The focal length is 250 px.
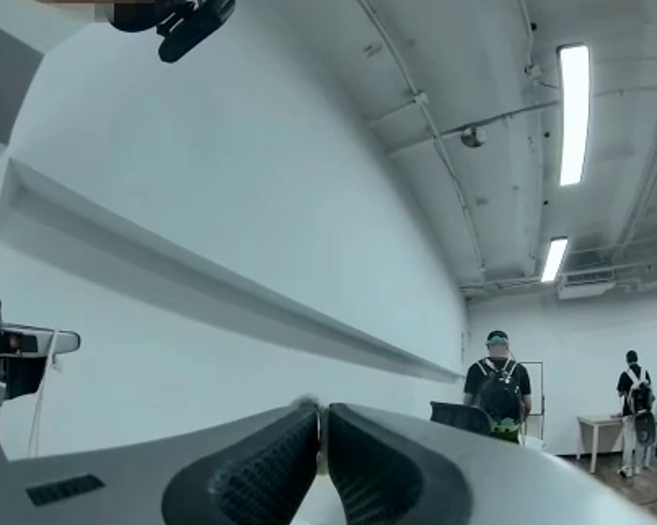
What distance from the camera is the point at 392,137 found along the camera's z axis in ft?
6.338

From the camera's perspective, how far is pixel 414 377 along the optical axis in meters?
2.253

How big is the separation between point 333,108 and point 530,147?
1.945 metres

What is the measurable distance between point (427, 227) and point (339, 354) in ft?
6.858

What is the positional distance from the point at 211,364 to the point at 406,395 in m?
1.929

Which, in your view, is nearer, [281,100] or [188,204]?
[188,204]

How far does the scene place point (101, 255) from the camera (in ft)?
1.771

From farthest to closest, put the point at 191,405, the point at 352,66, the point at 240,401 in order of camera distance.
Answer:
the point at 352,66 → the point at 240,401 → the point at 191,405

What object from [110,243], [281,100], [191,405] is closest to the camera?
[110,243]

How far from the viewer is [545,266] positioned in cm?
280.5

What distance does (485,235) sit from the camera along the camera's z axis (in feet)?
10.429

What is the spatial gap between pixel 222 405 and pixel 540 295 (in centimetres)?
546.9

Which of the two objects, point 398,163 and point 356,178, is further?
point 398,163

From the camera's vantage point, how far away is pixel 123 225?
0.524 m

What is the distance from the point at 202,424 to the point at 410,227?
6.945 feet

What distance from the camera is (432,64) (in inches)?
57.99

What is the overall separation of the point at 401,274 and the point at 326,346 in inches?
35.13

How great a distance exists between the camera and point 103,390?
1.537 ft

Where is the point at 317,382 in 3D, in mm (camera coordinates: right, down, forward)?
(-56, 604, 1147)

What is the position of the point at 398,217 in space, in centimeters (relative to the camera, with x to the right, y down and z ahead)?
(58.2, -37.6, 199.6)

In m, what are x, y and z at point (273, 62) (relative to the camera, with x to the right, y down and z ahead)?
(-0.267, -1.001, 1.033)

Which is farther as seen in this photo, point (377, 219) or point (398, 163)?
point (398, 163)

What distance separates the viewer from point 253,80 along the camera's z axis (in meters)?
0.905
